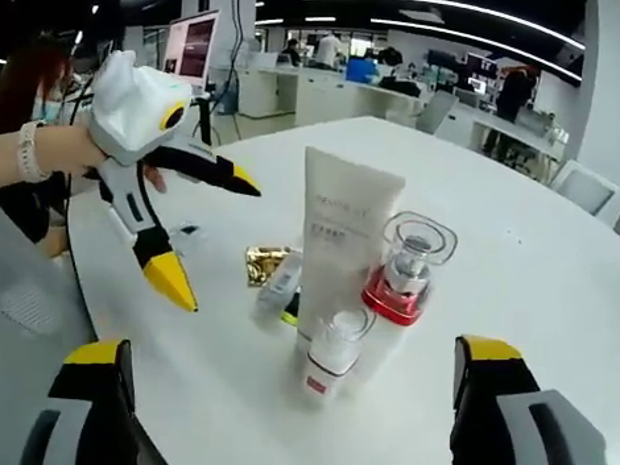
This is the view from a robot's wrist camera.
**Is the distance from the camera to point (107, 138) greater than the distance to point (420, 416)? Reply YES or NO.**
NO.

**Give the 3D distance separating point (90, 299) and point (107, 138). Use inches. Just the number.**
8.3

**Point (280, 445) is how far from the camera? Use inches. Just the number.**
6.8

